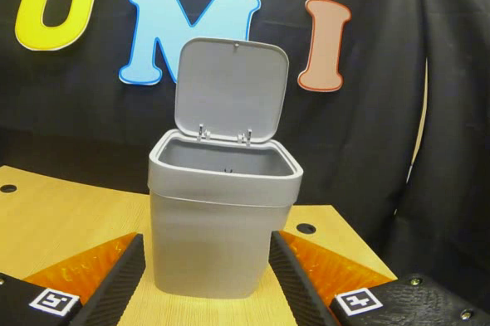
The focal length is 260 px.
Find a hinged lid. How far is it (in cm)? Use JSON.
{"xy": [229, 87], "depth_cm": 43.6}
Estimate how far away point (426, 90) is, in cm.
58.2
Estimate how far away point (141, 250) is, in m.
0.135
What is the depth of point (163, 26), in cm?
59.6
